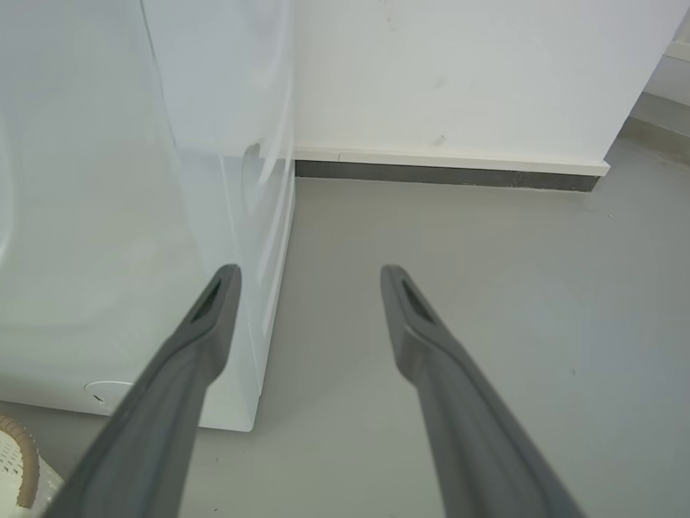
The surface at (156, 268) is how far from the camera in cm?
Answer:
From where the picture was taken, the surface at (156, 268) is about 20.5 centimeters away.
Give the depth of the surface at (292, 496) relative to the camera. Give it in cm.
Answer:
Along the camera's viewing axis, the surface at (292, 496) is 39.0 centimeters out.
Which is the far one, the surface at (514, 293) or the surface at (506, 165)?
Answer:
Comparing the surface at (506, 165) and the surface at (514, 293), the more distant object is the surface at (506, 165).
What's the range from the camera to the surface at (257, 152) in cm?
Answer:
The camera sees the surface at (257, 152) at a depth of 33.9 centimeters.
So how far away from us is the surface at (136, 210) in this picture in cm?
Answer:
The surface at (136, 210) lies at roughly 17.4 centimeters from the camera.
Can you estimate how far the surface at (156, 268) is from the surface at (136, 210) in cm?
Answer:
A straight line from the surface at (136, 210) to the surface at (156, 268) would be 4.5 centimeters long.
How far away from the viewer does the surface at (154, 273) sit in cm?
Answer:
The camera's distance to the surface at (154, 273) comes out to 20.8 centimeters.
